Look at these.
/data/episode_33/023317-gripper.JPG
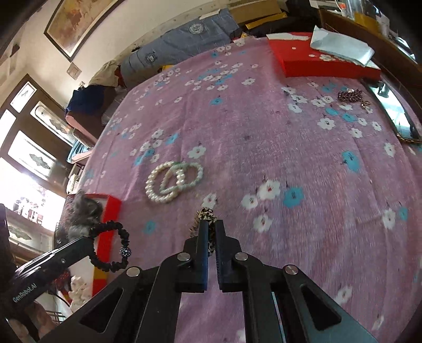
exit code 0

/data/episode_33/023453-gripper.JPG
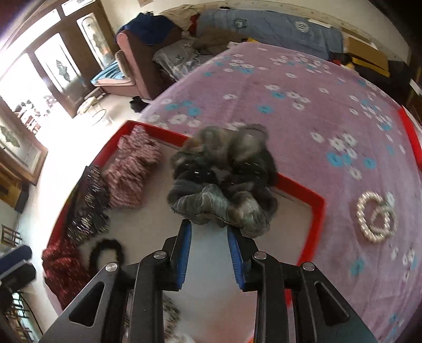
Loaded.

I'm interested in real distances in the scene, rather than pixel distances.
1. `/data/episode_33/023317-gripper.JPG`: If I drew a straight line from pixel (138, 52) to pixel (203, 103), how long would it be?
174.6 cm
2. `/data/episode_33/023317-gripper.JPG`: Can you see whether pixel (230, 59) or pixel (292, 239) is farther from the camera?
pixel (230, 59)
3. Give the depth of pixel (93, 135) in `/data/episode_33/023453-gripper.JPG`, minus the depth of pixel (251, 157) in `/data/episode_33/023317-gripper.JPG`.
142.9 cm
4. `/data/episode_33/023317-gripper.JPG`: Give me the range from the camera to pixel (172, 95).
36.3 cm
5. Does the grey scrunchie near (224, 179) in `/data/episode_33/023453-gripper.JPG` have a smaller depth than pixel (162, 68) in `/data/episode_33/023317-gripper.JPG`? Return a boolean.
true
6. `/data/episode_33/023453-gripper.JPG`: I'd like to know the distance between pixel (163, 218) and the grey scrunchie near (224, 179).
7.7 cm
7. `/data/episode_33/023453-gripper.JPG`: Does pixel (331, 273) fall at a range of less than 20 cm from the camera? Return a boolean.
true
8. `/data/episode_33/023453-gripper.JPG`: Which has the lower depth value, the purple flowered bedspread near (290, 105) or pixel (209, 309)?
pixel (209, 309)
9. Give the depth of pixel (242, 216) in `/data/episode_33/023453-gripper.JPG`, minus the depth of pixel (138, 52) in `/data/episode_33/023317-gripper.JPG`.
-112.2 cm
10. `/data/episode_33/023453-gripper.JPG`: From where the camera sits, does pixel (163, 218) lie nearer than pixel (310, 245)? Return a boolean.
false
